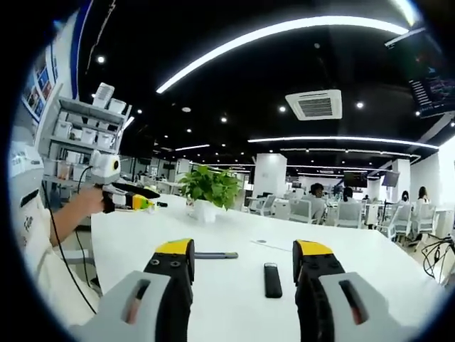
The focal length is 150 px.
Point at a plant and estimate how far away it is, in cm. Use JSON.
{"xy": [207, 189], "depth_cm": 81.0}
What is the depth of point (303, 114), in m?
2.636
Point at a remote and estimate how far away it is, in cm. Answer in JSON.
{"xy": [272, 280], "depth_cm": 28.5}
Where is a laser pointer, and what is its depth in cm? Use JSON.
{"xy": [215, 255], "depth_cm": 40.1}
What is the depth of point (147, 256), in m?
0.311
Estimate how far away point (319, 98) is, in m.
2.007
